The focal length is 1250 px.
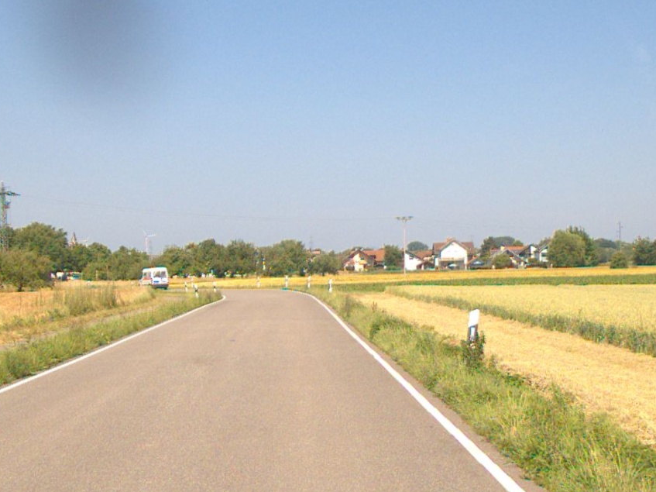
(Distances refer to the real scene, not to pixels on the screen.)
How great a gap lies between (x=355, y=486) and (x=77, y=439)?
3.69m

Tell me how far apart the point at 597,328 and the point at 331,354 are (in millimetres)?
13509

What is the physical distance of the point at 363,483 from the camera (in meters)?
8.95

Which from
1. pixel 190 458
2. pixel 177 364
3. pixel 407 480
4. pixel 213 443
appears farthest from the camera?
pixel 177 364

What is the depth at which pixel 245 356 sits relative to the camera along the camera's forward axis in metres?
22.4

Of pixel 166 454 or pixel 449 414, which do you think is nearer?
pixel 166 454

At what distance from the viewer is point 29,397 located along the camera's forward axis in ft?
53.4

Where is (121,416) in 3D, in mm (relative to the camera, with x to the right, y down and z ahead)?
(-2222, 1749, 13424)

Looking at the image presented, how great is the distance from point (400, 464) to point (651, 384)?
38.6ft

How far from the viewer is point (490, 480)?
9176mm

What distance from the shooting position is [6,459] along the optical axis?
10.6 m

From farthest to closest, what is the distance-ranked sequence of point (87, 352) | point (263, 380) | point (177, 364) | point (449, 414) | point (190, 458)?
point (87, 352) > point (177, 364) > point (263, 380) > point (449, 414) > point (190, 458)

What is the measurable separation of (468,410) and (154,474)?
4944 millimetres

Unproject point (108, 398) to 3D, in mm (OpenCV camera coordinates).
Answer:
(-2706, 1795, 15414)

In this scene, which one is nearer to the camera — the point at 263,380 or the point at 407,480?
the point at 407,480

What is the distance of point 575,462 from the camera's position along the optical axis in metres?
9.07

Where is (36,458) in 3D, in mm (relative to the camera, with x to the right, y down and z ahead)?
(-2468, 1708, 10532)

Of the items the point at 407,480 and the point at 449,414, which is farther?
the point at 449,414

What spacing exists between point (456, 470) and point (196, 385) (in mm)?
7498

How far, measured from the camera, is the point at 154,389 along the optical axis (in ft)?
53.6

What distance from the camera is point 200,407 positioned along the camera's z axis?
14.0 m

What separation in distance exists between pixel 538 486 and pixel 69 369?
13.4 meters

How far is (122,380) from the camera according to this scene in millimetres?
18234
